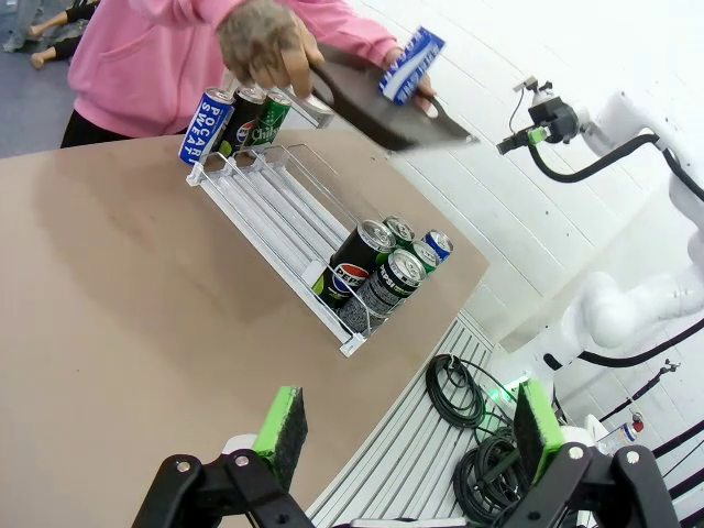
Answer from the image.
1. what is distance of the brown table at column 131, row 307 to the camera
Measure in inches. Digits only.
16
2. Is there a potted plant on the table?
No, there isn't one.
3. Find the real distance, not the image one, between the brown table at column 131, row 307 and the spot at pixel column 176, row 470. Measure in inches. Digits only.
15
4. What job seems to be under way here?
Loading drinks into a rack.
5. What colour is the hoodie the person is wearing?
The hoodie is pink.
